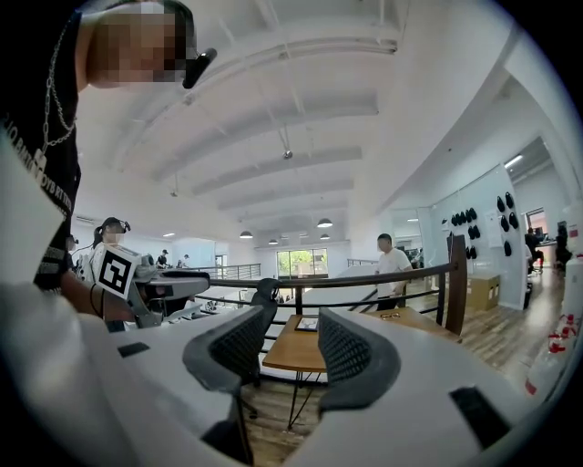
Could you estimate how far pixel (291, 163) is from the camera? 3430 mm.
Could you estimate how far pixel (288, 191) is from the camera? 4810 mm.
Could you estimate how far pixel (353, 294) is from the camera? 2316 mm.
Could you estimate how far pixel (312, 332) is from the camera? 771 mm.
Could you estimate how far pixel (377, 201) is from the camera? 2670 mm.
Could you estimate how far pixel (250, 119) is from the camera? 1974 mm.
